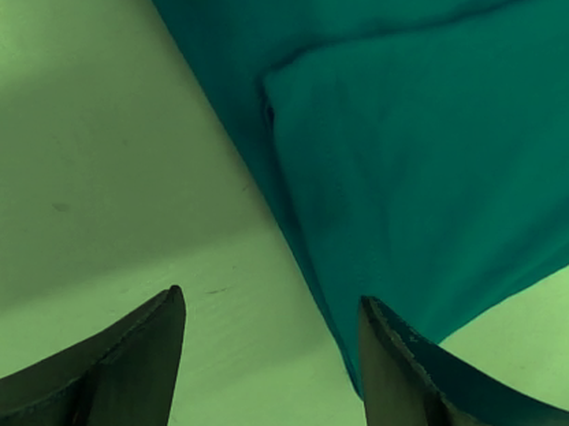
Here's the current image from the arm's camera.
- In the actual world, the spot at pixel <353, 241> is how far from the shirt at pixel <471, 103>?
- Looks like 0.062 m.
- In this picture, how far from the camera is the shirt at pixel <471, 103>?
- About 0.184 m from the camera.
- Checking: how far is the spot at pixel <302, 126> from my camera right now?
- 0.167 m, roughly.
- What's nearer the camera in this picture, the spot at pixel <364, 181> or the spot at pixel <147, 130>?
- Pretty sure it's the spot at pixel <147, 130>.
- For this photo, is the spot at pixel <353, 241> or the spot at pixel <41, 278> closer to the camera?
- Pretty sure it's the spot at pixel <41, 278>.
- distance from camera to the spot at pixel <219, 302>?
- Depth: 0.183 m.
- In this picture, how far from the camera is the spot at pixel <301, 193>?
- About 0.175 m from the camera.
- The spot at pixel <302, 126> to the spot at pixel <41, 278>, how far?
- Around 0.091 m.
